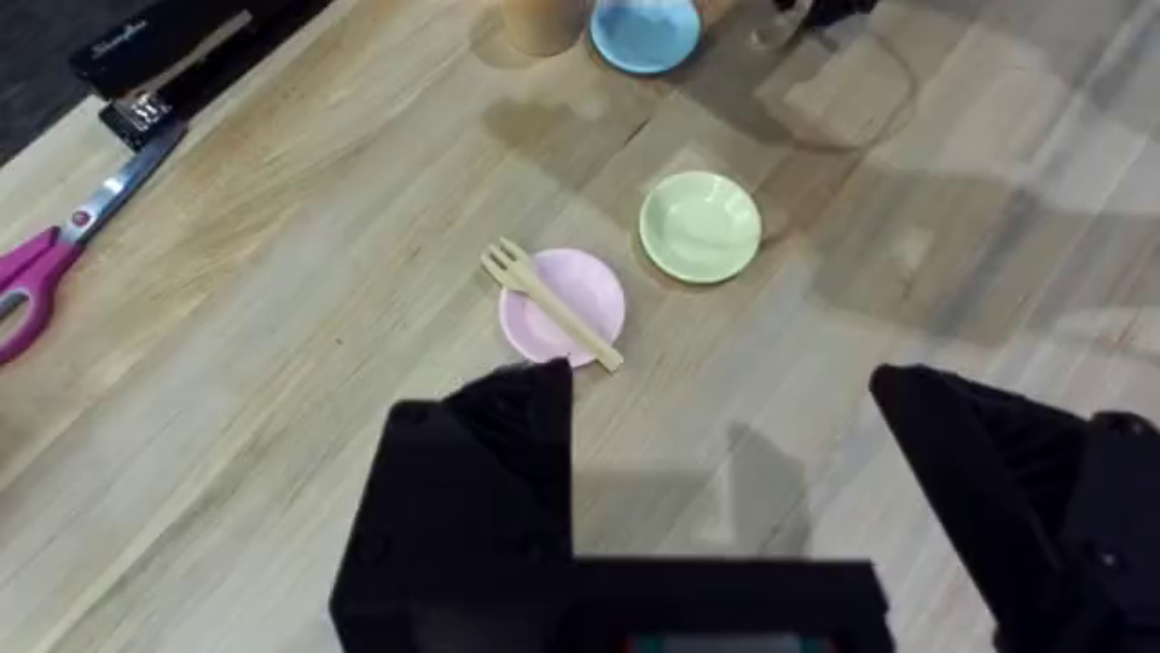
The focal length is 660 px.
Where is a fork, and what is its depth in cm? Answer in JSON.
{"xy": [553, 307], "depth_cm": 41.1}
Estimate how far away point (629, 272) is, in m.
0.433
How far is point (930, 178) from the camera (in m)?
0.456
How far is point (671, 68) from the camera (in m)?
0.478
